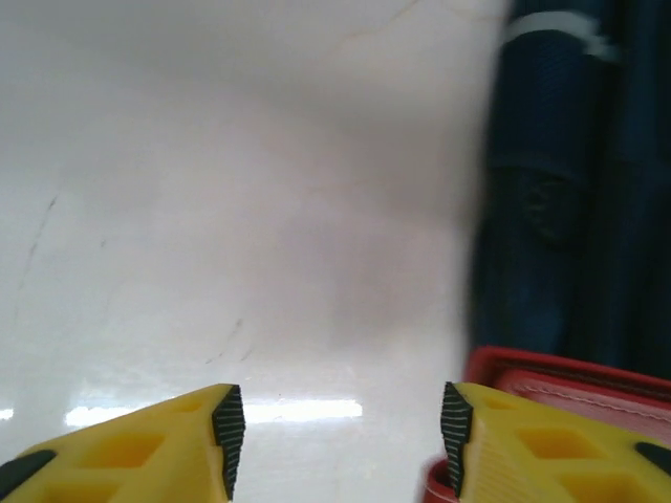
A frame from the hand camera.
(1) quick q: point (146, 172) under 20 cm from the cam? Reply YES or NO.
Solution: YES.
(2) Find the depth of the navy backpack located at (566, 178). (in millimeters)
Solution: Roughly 219 mm.
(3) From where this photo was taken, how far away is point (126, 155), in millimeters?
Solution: Roughly 165 mm.
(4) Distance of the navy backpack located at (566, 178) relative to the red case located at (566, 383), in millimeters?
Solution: Roughly 148 mm.
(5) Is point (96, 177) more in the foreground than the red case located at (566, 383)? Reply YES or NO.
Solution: NO.
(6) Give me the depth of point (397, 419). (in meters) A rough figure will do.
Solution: Roughly 0.25 m.
